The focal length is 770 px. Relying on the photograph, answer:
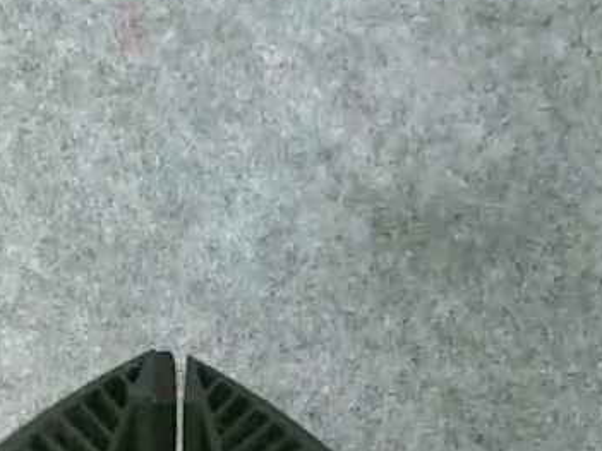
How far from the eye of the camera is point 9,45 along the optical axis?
0.217m

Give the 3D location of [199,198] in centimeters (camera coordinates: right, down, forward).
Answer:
(-3.1, -0.8, 23.2)

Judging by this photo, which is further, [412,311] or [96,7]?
[412,311]

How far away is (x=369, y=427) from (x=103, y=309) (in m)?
0.092

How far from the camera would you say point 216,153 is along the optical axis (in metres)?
0.232

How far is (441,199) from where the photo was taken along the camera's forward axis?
246mm

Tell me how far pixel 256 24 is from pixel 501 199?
0.094m

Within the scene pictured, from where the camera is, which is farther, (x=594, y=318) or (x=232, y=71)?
(x=594, y=318)

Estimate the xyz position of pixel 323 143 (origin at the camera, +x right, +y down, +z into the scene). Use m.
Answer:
(0.007, -0.025, 0.238)

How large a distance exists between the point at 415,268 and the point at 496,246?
0.027 metres

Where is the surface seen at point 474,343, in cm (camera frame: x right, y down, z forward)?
(5.5, 3.8, 25.2)

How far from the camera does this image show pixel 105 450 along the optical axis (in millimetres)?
109

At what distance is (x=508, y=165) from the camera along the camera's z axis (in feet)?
0.817

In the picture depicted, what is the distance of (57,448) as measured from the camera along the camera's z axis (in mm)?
102

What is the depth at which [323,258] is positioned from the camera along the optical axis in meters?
0.240

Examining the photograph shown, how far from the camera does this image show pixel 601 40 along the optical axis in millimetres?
253

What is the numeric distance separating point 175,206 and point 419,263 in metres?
0.078

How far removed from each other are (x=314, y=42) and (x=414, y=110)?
3.7cm

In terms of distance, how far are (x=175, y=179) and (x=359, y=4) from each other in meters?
0.076

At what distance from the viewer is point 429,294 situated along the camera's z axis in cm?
24.8
